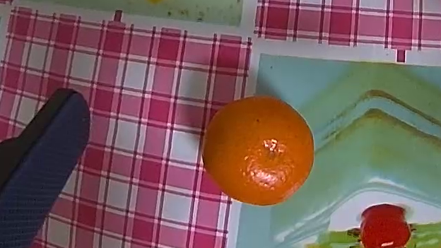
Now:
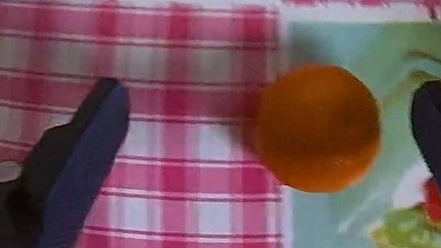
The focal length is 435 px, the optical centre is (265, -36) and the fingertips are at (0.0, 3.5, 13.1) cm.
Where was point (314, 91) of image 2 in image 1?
[251, 120]
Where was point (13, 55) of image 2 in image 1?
[41, 59]
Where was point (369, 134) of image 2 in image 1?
[302, 163]
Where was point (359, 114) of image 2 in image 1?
[292, 145]
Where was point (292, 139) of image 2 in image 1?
[227, 159]
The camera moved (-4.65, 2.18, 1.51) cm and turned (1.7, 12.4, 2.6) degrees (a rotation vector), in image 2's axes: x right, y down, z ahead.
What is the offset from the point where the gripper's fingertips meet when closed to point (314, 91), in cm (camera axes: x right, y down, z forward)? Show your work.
Same point in image 1: (251, 120)
Lens distortion: small
Without the rotation = (251, 120) rotated by (-1.7, -12.4, -2.6) degrees = (162, 142)
Shift in x = 162 - 314 = -152 px
Pixels from centre = 162 - 265 = -103 px
Depth = (focal length × move right - pixels from centre × move ahead) / shift = (435 × (-4.65) - (-103) × 1.51) / (-152) = (-2022.75 - (-155.53)) / (-152) = -1867.22 / (-152) = 12.3 cm
Right of the camera = (x - centre x) × depth / focal length = (314 - 265) × 12.3 / 435 = 1.4 cm
Down from the camera = (y - centre y) × depth / focal length = (91 - (-36)) × 12.3 / 435 = 3.6 cm
From the fingertips = (right, down, depth) - fingertips = (1.4, 3.6, 12.3) - (0.0, 3.5, 13.1) = (1.4, 0.1, -0.8) cm
If I closed now, would that point be between the fingertips? yes
